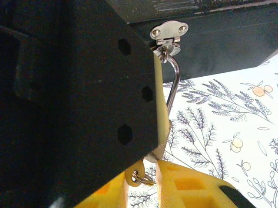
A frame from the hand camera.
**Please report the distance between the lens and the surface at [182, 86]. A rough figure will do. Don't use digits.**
seven inches

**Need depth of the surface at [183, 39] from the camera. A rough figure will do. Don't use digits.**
five inches

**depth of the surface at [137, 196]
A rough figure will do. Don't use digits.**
five inches

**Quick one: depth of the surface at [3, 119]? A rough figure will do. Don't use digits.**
one inch

